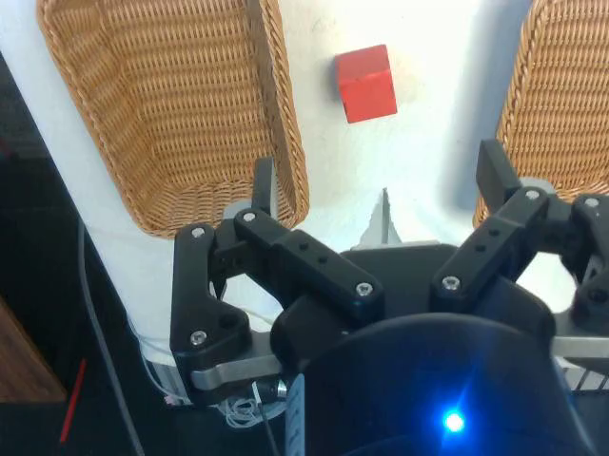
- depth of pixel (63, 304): 49 inches
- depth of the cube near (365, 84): 21 inches
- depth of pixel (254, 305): 33 inches
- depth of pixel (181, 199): 26 inches
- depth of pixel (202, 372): 6 inches
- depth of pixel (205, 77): 22 inches
